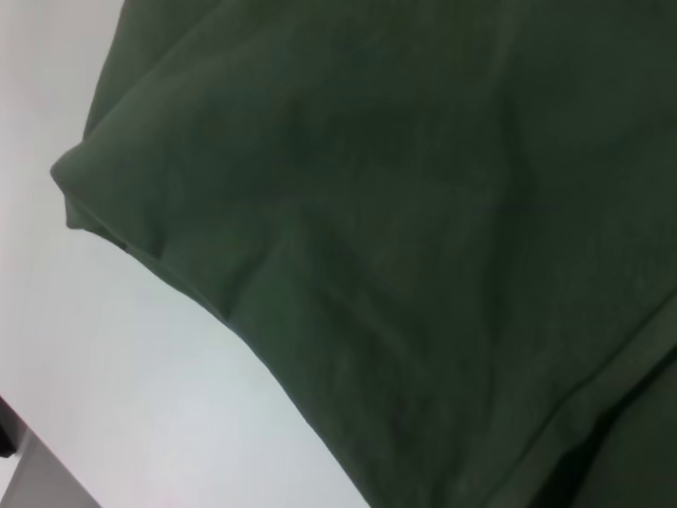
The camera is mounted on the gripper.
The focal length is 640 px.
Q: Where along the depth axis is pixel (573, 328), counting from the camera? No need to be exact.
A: approx. 199 mm
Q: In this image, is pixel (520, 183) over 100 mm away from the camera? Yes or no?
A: yes
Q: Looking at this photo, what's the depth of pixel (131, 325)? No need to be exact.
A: approx. 294 mm
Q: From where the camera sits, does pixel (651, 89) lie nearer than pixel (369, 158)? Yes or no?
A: yes
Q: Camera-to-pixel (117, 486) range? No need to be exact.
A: approx. 298 mm
